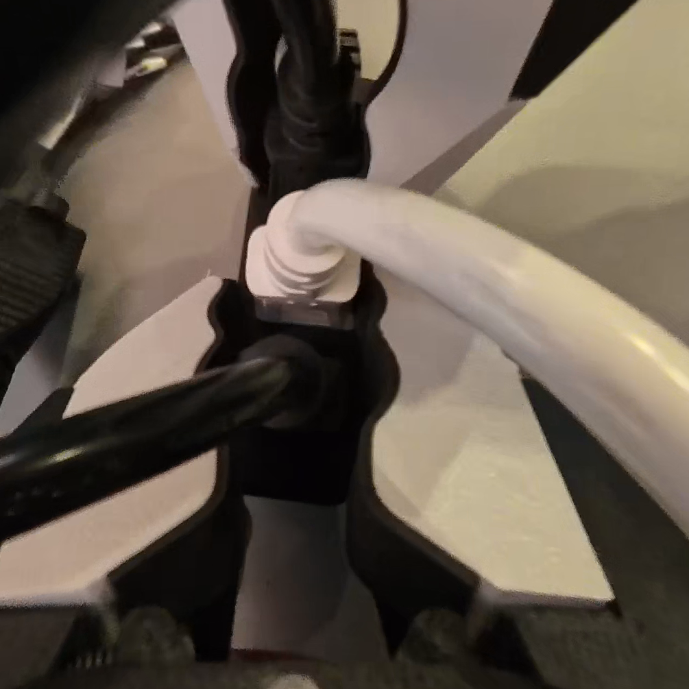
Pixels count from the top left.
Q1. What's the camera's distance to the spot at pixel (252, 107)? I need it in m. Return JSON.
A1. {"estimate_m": 0.116}

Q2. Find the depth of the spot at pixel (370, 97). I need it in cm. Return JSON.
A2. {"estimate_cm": 9.7}

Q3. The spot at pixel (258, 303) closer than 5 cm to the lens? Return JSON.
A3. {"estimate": false}

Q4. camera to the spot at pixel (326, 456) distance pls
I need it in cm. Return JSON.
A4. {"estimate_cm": 11.4}

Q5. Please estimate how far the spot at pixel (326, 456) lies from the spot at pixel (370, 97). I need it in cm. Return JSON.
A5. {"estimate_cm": 6.9}

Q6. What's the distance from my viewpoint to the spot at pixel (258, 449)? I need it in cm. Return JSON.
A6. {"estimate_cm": 11.3}

